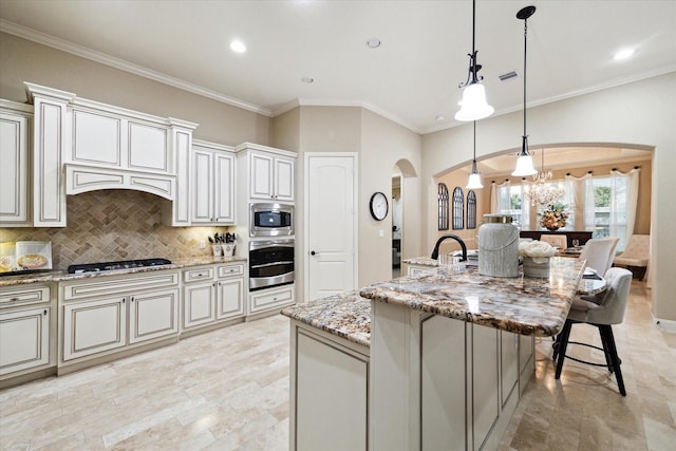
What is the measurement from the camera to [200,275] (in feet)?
11.3

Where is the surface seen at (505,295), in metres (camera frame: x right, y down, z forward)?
(0.62, 0.26, 1.07)

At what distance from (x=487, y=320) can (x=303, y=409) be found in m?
1.01

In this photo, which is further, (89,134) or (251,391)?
(89,134)

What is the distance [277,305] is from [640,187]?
868 cm

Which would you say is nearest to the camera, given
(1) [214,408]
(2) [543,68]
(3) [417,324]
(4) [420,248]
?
(3) [417,324]

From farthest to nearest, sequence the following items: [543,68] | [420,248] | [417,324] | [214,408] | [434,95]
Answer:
[420,248], [434,95], [543,68], [214,408], [417,324]

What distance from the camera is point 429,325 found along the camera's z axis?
3.59ft

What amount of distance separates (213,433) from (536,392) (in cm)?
239

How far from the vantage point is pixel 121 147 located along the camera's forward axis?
2.99 meters

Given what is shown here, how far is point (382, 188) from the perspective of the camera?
4.82m

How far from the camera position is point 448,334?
1.22 m

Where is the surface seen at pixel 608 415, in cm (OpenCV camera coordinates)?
(188, 132, 201)

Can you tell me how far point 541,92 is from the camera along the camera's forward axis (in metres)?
4.11

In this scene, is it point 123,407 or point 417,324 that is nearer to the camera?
point 417,324

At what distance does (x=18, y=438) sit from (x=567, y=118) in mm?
6472

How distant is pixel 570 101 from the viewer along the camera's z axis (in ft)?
13.6

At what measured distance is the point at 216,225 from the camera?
3.90 m

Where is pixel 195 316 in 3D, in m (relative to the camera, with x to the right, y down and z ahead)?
(-1.67, 1.07, 3.41)

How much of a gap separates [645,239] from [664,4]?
6.08 m

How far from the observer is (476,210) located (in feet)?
30.6

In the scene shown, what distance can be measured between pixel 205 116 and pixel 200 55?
98cm
